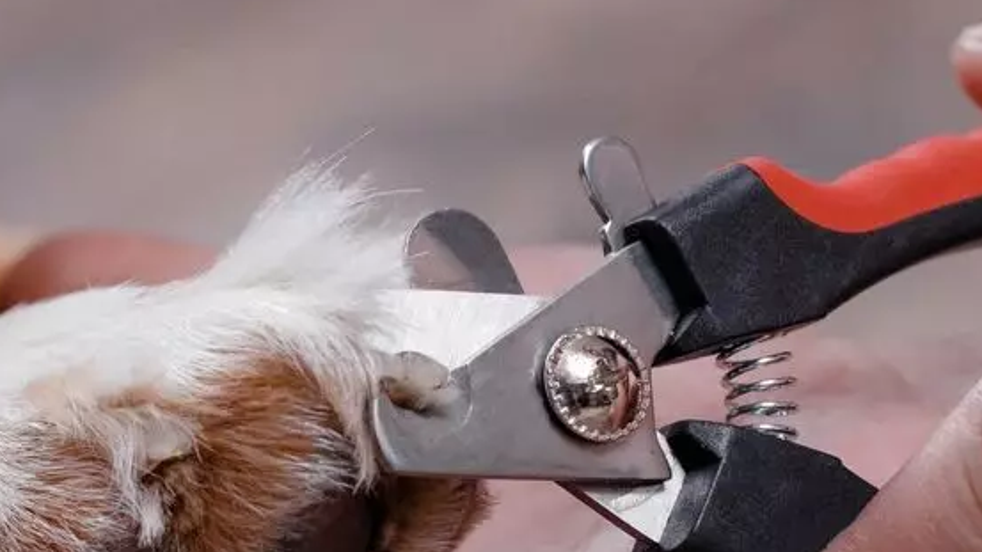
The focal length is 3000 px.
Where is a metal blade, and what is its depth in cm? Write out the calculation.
Position in the image: (512, 382)
Endpoints: (377, 437), (673, 322)
Size in pixels = sqrt((673 - 377)^2 + (437 - 322)^2) = 318 px
Actual size: about 3.9 cm
Distance = focal length * actual size / size in pixels = 3000 * 3.9 / 318 = 36.8 cm
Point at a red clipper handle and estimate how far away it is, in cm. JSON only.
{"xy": [899, 217], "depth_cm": 40.0}
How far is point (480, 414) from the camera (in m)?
0.368
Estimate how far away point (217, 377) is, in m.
0.370
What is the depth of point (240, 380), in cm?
36.9
